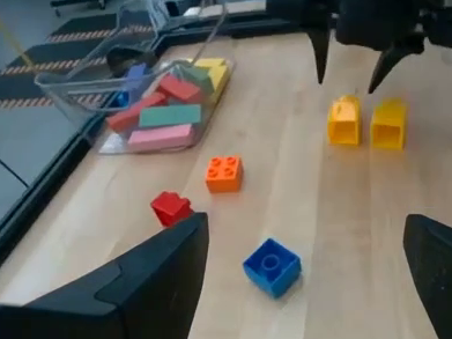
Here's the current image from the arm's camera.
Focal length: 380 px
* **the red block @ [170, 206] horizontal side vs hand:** Left
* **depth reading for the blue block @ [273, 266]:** 0.29 m
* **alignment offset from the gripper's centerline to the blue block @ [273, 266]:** Left 0.01 m, then down 0.11 m
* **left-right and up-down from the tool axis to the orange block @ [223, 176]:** Left 0.06 m, then down 0.08 m
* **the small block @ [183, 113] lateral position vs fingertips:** Left 0.12 m
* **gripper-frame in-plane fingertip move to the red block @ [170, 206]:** Left 0.10 m, then down 0.09 m
